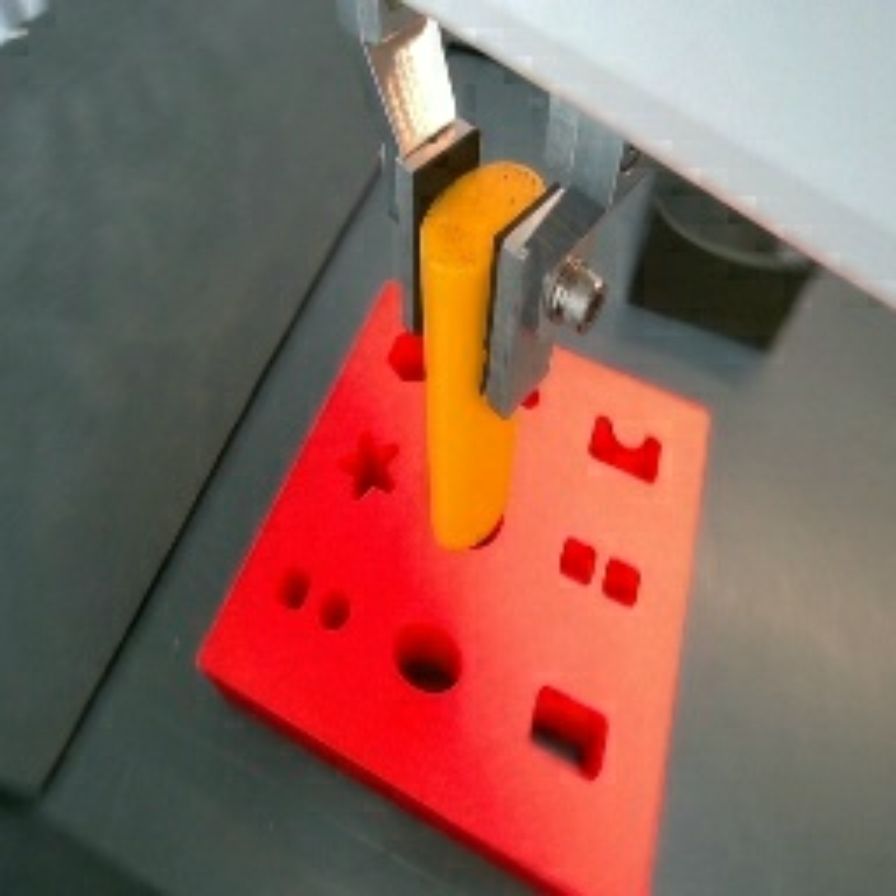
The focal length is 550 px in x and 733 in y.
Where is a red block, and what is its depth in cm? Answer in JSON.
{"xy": [516, 691], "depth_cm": 27.6}
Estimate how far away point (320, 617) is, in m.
0.295
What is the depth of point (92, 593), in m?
0.319
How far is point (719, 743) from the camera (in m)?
0.313
